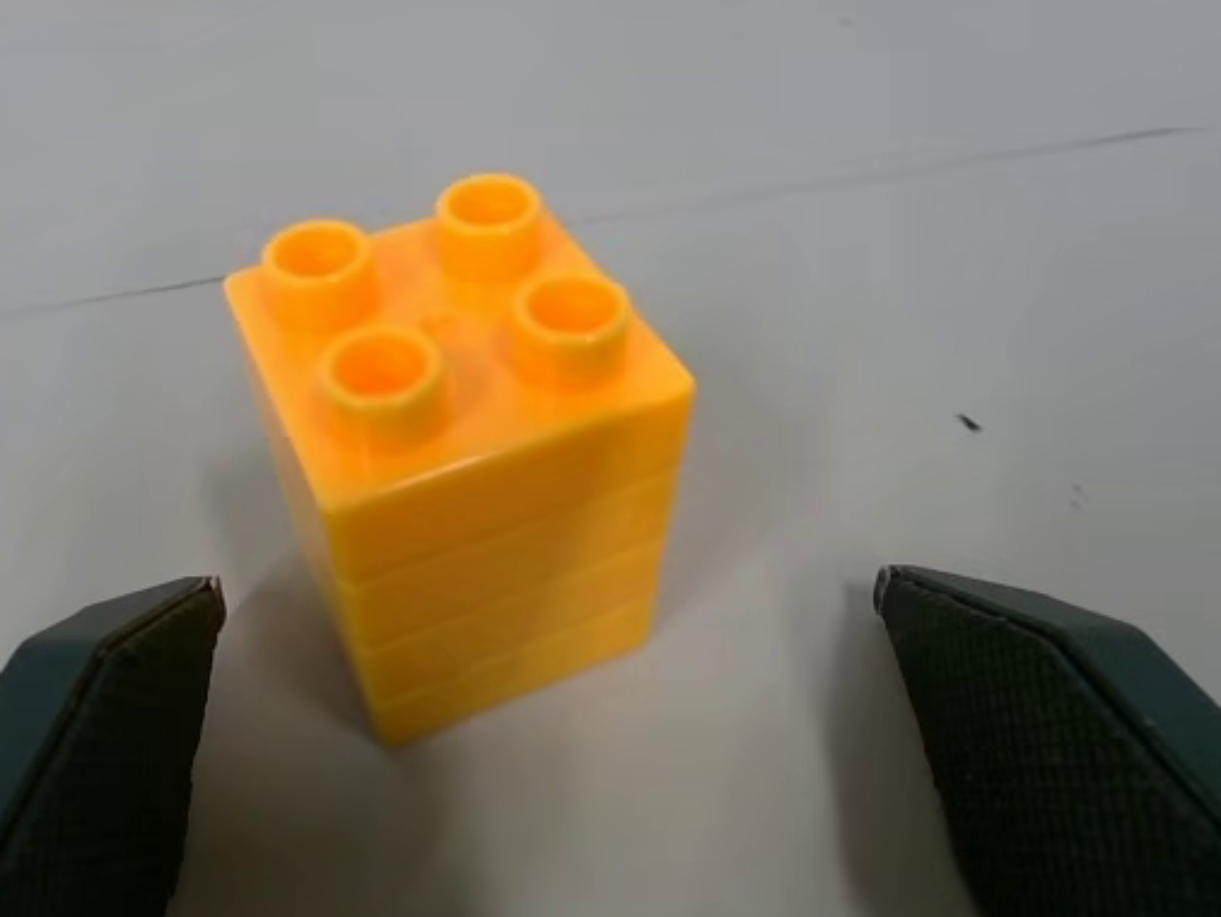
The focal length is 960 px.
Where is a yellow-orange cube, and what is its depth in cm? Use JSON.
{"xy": [464, 454], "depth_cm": 7.8}
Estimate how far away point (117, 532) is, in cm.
12.1
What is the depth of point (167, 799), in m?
0.08
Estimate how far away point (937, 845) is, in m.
0.10
